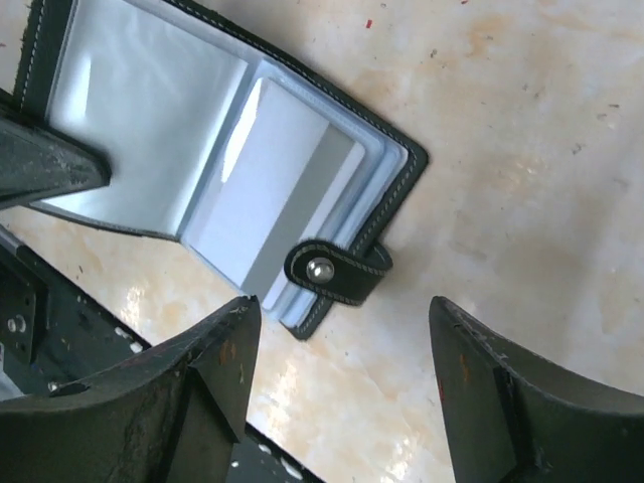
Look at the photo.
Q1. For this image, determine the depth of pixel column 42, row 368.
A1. around 13.5 inches

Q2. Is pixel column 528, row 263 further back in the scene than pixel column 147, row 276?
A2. no

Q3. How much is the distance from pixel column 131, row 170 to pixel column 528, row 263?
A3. around 6.3 inches

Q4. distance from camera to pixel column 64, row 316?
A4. around 12.7 inches

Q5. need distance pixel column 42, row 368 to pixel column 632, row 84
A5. around 15.8 inches

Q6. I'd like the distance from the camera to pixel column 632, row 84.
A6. around 4.9 inches

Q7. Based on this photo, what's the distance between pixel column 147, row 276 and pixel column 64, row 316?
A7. around 4.1 inches

